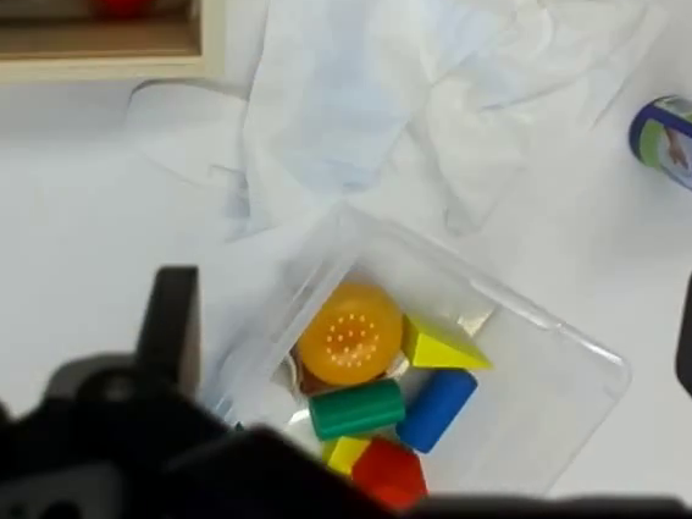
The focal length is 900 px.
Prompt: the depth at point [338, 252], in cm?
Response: 59.7 cm

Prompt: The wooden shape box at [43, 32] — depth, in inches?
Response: 16.1 in

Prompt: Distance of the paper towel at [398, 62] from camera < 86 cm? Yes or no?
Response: yes

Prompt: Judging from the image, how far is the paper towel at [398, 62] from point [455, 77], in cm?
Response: 4.1 cm

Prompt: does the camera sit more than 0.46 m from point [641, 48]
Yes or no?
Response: yes

